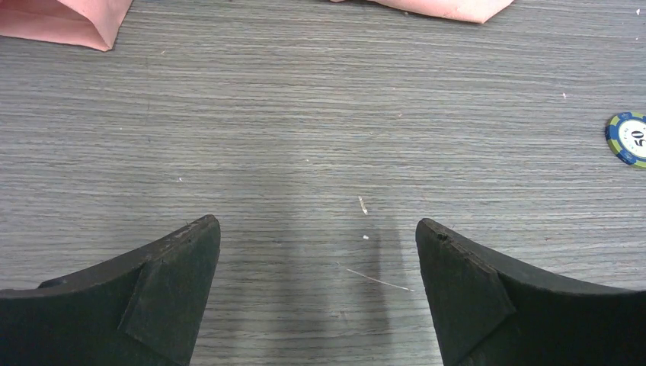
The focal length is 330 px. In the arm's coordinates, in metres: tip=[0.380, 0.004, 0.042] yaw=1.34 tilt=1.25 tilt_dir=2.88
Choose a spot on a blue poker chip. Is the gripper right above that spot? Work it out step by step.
Blue poker chip: pixel (626, 125)
Spot straight below the gripper: (314, 238)
Offset right in the image ≈ 0.204 m
Offset up in the image ≈ 0.077 m
Image right, in the arm's axes = (cos(yaw), sin(yaw)) = (cos(1.34), sin(1.34)) = (0.229, 0.973)
Image up, in the arm's axes = (-sin(yaw), cos(yaw)) = (-0.973, 0.229)
Move = offset right * image right + offset up * image up = 0.204 * (0.229, 0.973) + 0.077 * (-0.973, 0.229) = (-0.028, 0.216) m
Target = tip + move = (0.380, 0.004) + (-0.028, 0.216) = (0.352, 0.220) m
Distance to move = sqrt((-0.028)^2 + 0.216^2) = 0.218 m
Lined up (within 0.02 m)? 0.218 >= 0.02, so no
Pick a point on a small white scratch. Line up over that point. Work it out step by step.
Small white scratch: pixel (348, 270)
Spot straight below the gripper: (314, 238)
Offset right in the image ≈ 0.018 m
Offset up in the image ≈ -0.016 m
Image right, in the arm's axes = (cos(yaw), sin(yaw)) = (cos(1.34), sin(1.34)) = (0.229, 0.973)
Image up, in the arm's axes = (-sin(yaw), cos(yaw)) = (-0.973, 0.229)
Move = offset right * image right + offset up * image up = 0.018 * (0.229, 0.973) + (-0.016) * (-0.973, 0.229) = (0.020, 0.014) m
Target = tip + move = (0.380, 0.004) + (0.020, 0.014) = (0.400, 0.018) m
Distance to move = sqrt(0.020^2 + 0.014^2) = 0.024 m
Already lined up (within 0.02 m)? 0.024 >= 0.02, so no
